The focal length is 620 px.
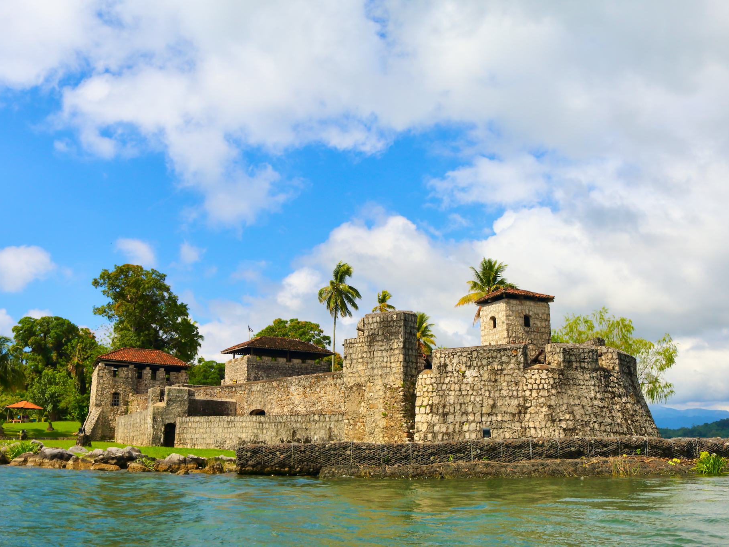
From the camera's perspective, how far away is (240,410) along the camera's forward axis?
32.9 meters

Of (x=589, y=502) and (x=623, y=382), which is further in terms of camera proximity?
(x=623, y=382)

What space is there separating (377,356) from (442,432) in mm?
3556

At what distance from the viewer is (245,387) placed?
33.0m

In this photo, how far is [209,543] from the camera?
33.2 ft

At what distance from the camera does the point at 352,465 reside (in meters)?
18.6

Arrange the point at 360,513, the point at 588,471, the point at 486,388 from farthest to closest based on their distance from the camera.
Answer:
the point at 486,388 → the point at 588,471 → the point at 360,513

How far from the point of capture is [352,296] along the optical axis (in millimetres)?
46366

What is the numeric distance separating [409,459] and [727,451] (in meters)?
10.1

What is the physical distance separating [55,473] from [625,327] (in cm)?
2935

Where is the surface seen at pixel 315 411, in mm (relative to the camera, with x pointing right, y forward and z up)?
(-2209, 27781, -6152)

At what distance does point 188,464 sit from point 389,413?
23.3 ft

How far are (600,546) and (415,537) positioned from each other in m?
2.74

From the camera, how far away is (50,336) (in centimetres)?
6244

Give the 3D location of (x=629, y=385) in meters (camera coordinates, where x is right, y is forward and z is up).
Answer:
(9.13, 21.72, -3.87)

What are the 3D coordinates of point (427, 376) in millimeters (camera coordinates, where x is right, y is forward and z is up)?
(2137, 21384, -3525)

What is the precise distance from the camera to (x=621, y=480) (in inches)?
640

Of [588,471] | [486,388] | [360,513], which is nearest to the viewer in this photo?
[360,513]

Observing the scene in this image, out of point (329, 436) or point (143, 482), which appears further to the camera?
point (329, 436)

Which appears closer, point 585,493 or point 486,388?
point 585,493

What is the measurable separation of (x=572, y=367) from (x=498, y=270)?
19647mm

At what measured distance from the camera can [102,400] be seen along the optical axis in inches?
1548

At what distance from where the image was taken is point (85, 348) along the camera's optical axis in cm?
5520
